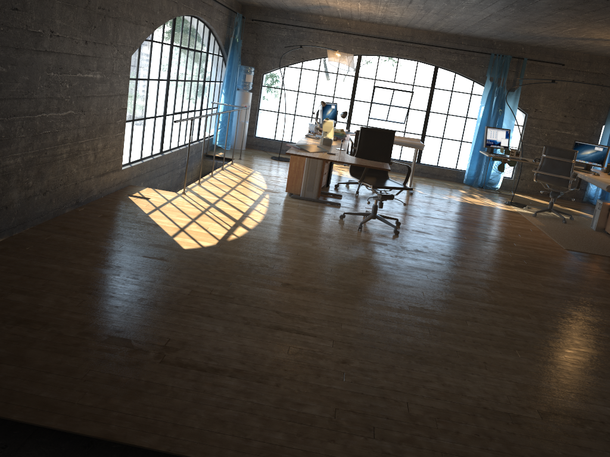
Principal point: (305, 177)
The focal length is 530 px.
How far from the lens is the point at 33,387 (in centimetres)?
219

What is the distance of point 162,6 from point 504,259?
14.7 feet

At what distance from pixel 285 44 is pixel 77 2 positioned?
5491 millimetres

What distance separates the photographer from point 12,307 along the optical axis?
2.81 m

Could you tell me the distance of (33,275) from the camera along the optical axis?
3.22 metres

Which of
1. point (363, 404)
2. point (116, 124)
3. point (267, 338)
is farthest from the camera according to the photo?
point (116, 124)

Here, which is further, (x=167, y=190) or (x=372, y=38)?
(x=372, y=38)

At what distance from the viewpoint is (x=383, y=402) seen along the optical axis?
246 cm

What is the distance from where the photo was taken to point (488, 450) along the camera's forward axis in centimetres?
224

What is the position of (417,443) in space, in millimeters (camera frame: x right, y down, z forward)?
(472, 1119, 2208)

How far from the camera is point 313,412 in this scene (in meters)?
2.31

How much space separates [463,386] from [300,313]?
1029mm

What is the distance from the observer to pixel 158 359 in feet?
8.31

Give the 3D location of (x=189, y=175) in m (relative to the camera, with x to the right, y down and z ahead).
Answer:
(-1.73, -0.03, 7.85)

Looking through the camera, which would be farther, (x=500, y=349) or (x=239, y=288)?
(x=239, y=288)

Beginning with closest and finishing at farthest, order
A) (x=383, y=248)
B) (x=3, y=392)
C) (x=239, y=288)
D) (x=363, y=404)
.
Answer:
(x=3, y=392)
(x=363, y=404)
(x=239, y=288)
(x=383, y=248)

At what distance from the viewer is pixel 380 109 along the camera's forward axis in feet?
70.5

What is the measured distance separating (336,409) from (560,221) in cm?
604

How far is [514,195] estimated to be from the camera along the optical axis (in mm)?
8970

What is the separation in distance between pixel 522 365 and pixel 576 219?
538cm

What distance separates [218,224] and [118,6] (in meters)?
2.20

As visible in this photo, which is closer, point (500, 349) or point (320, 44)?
point (500, 349)

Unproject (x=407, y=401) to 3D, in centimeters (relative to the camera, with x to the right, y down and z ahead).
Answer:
(49, 107, 250)
